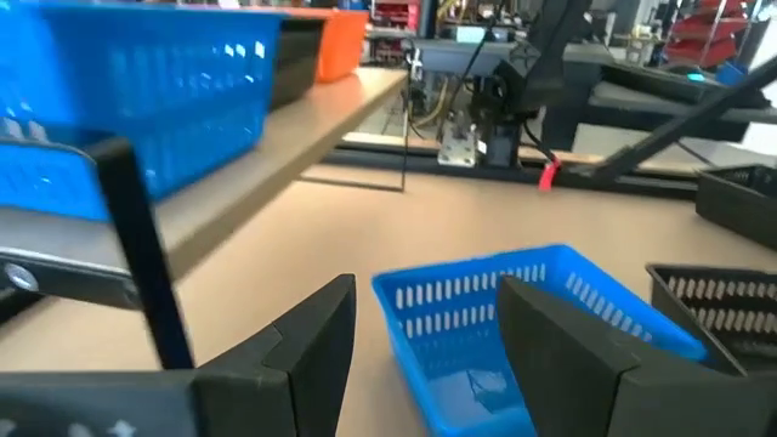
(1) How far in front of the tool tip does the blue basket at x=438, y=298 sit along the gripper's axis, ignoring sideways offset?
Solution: 13.7cm
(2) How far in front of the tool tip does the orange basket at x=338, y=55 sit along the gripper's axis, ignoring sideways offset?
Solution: 28.7cm
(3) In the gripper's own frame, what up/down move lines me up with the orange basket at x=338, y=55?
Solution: 7.6cm up
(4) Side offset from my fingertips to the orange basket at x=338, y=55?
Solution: 6.0cm left
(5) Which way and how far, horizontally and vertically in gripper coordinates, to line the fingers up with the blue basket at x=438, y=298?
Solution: 2.1cm right / 8.4cm down
